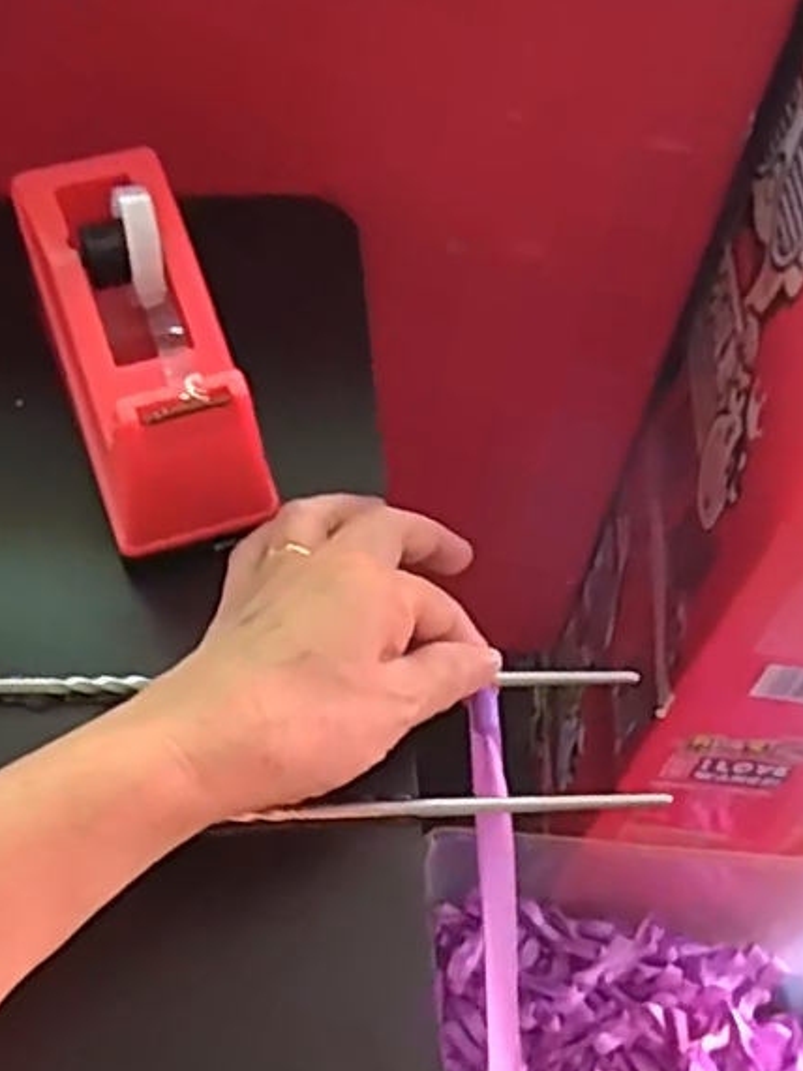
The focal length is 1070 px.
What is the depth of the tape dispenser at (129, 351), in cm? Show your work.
Endpoints: (82, 159), (202, 542)
Real size: about 14.8 cm
Size in the image = sqrt((202 - 82)^2 + (542 - 159)^2) = 401 px
Depth = focal length * real size / size in the image = 1070 * 14.8 / 401 = 39.5 cm
